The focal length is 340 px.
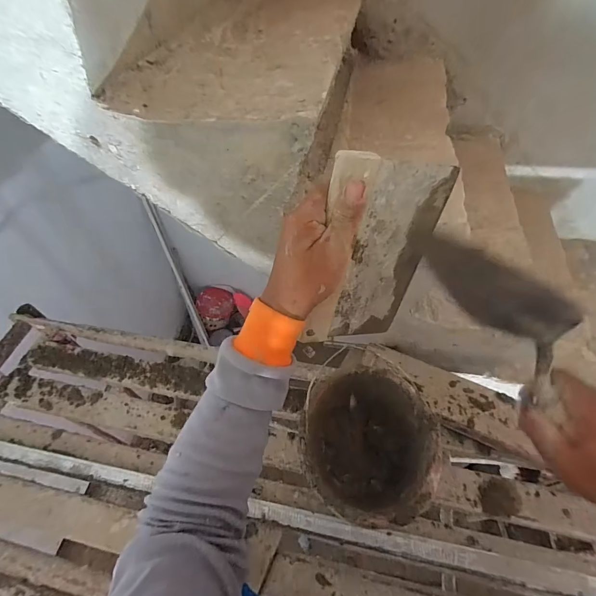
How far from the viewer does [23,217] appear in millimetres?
1468

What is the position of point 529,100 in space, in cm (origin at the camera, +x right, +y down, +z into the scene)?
(68.2, -58.3, 100.4)

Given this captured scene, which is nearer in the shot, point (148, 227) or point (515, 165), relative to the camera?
point (515, 165)

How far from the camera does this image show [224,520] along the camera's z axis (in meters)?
0.293

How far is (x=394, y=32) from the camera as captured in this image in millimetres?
922

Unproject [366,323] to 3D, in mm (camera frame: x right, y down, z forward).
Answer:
(78, 29, 388)

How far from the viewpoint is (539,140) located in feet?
3.550

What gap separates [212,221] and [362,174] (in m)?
0.356

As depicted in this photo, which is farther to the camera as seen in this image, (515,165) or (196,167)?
(515,165)

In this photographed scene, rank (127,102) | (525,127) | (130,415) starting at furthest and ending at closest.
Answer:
1. (525,127)
2. (130,415)
3. (127,102)

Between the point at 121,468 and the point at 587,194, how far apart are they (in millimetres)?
1593

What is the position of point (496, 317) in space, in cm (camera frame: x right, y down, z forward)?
(18.4, 1.9, 31.6)

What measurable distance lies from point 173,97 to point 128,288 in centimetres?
178.3

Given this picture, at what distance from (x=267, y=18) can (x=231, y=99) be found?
353mm

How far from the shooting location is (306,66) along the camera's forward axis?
0.503 metres

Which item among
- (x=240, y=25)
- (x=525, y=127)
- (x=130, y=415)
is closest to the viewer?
(x=240, y=25)

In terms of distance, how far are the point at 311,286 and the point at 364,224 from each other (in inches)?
3.04

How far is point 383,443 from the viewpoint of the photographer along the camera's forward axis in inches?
26.50

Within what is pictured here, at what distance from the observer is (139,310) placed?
213.5cm

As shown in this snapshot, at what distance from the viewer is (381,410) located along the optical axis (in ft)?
2.255

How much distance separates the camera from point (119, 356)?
34.42 inches

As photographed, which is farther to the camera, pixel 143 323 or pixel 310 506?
pixel 143 323

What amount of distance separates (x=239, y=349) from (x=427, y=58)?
1.038m
